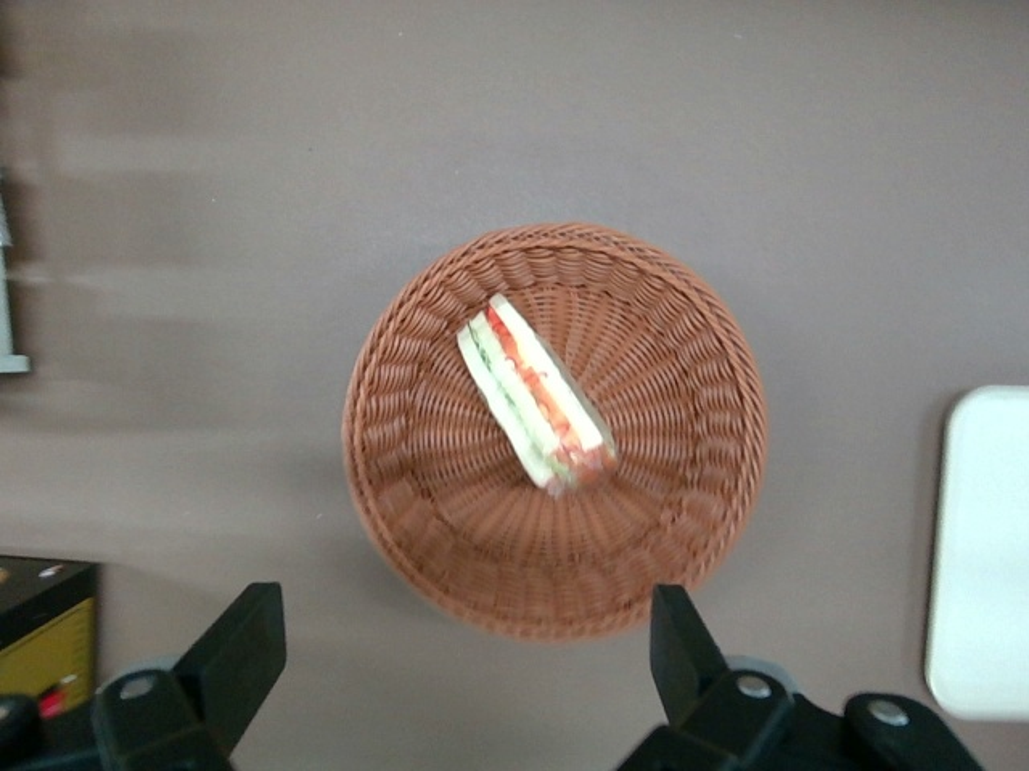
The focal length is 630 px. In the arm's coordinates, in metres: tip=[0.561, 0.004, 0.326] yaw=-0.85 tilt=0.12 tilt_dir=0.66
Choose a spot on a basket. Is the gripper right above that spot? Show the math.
Basket: pixel (404, 481)
Going straight down, the gripper lands at: (498, 442)
Offset right in the image ≈ -0.071 m
Offset up in the image ≈ -0.027 m
Image right, in the arm's axes = (cos(yaw), sin(yaw)) = (cos(-0.85), sin(-0.85)) = (0.660, -0.751)
Image up, in the arm's axes = (-sin(yaw), cos(yaw)) = (0.751, 0.660)
Move = offset right × image right + offset up × image up = -0.071 × (0.660, -0.751) + (-0.027) × (0.751, 0.660) = (-0.067, 0.036) m
Goal = tip + move = (0.561, 0.004) + (-0.067, 0.036) = (0.494, 0.040) m
Length of the move = √((-0.067)² + 0.036²) = 0.076 m
Lined up (within 0.02 m)? 0.076 ≥ 0.02, so no
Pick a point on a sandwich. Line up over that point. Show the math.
Sandwich: pixel (537, 394)
Going straight down, the gripper lands at: (498, 442)
Offset right in the image ≈ 0.027 m
Offset up in the image ≈ 0.041 m
Image right, in the arm's axes = (cos(yaw), sin(yaw)) = (cos(-0.85), sin(-0.85)) = (0.660, -0.751)
Image up, in the arm's axes = (-sin(yaw), cos(yaw)) = (0.751, 0.660)
Move = offset right × image right + offset up × image up = 0.027 × (0.660, -0.751) + 0.041 × (0.751, 0.660) = (0.049, 0.007) m
Goal = tip + move = (0.561, 0.004) + (0.049, 0.007) = (0.610, 0.011) m
Length of the move = √(0.049² + 0.007²) = 0.049 m
Lined up to begin with (within 0.02 m)? 0.049 ≥ 0.02, so no
